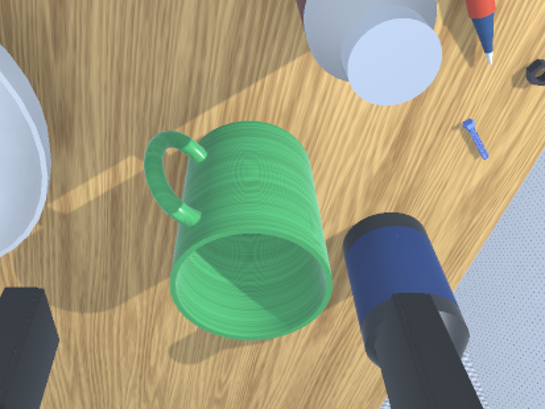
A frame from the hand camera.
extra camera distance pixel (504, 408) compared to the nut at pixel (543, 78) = 59.2 centimeters
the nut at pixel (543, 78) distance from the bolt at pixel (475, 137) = 4.8 centimeters
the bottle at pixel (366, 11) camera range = 17.6 centimeters
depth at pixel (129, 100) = 30.7 centimeters
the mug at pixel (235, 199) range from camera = 25.8 centimeters
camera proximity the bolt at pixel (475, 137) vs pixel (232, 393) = the bolt at pixel (475, 137)
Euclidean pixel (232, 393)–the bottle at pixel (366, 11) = 42.2 centimeters
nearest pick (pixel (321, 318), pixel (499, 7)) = pixel (499, 7)
